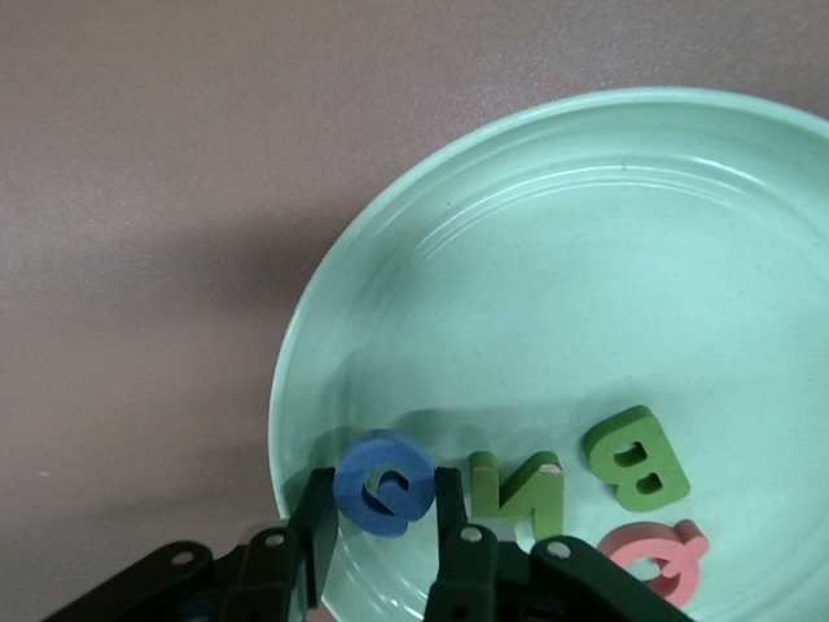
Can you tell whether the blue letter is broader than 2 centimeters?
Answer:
Yes.
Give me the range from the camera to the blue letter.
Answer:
Approximately 14.2 centimeters.
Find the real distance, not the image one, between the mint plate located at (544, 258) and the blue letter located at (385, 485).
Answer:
Approximately 8.0 centimeters.
